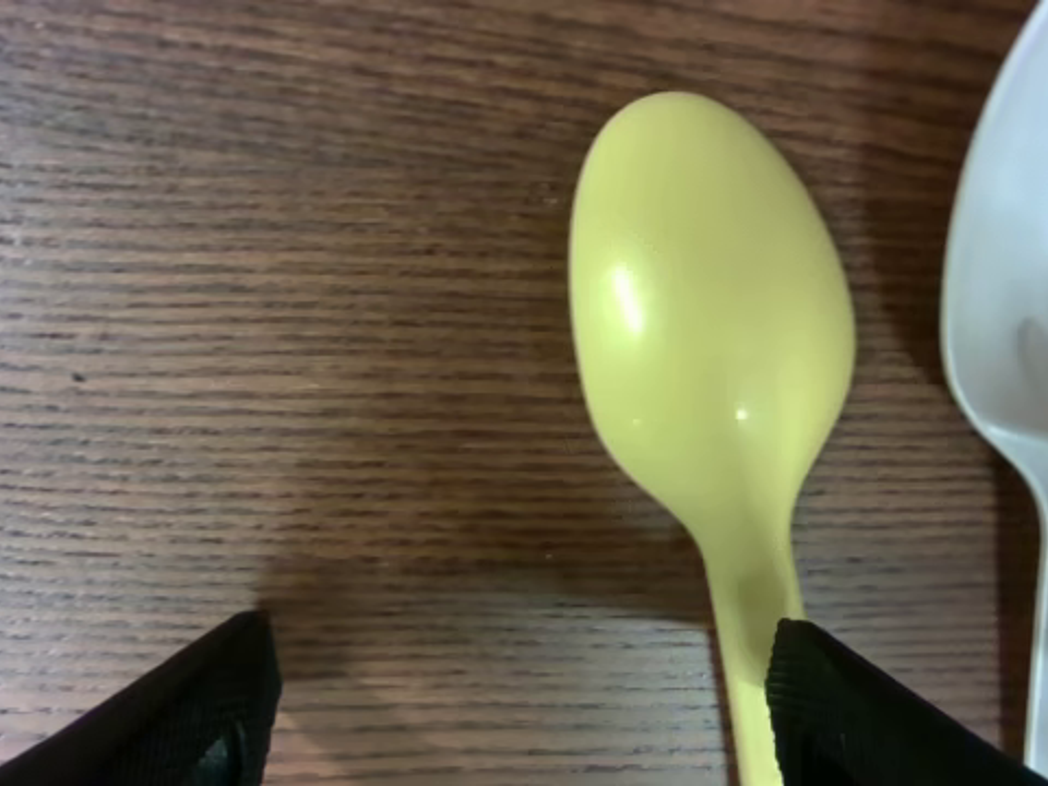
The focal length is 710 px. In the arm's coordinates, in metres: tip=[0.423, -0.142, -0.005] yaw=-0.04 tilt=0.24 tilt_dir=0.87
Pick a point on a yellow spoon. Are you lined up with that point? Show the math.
Yellow spoon: pixel (710, 293)
Spot straight below the gripper: (514, 625)
Offset right in the image ≈ 0.021 m
Offset up in the image ≈ 0.048 m
Image right, in the arm's axes = (cos(yaw), sin(yaw)) = (cos(-0.04), sin(-0.04)) = (0.999, -0.040)
Image up, in the arm's axes = (-sin(yaw), cos(yaw)) = (0.040, 0.999)
Move = offset right · image right + offset up · image up = 0.021 · (0.999, -0.040) + 0.048 · (0.040, 0.999) = (0.023, 0.047) m
Target = tip + move = (0.423, -0.142) + (0.023, 0.047) = (0.446, -0.095) m
Length of the move = √(0.023² + 0.047²) = 0.052 m
Lined up (within 0.02 m)? 0.052 ≥ 0.02, so no
